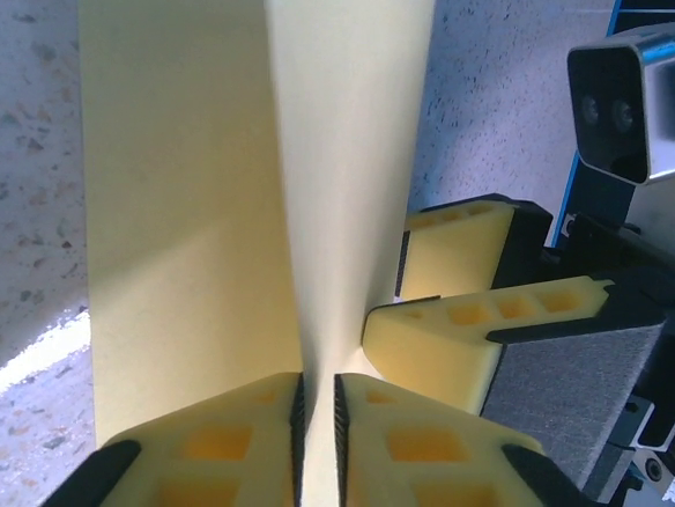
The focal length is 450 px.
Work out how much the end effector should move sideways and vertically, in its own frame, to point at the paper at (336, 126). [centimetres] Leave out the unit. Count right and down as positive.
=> 0.4, -4.0
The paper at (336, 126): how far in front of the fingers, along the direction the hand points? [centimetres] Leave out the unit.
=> 6.3
